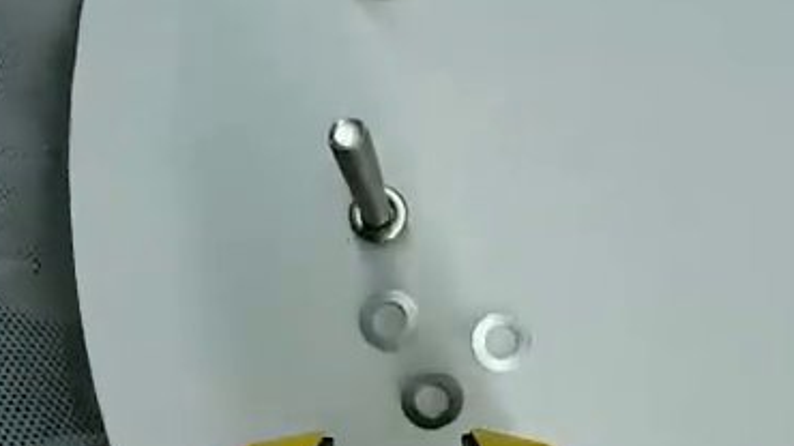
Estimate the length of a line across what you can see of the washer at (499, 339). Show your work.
True size ≈ 1.8 cm
Endpoints: (485, 365), (513, 317)
Size in the image = sqrt((513 - 485)^2 + (365 - 317)^2) = 56 px
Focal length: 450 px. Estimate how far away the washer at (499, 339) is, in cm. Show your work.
Distance = focal length * true size / size in the image = 450 * 1.8 / 56 = 14.5 cm
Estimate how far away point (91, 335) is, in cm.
15.2
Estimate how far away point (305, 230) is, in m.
0.154
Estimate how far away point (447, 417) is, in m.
0.131
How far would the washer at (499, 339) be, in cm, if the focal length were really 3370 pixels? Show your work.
Distance = focal length * true size / size in the image = 3370 * 1.8 / 56 = 108.3 cm
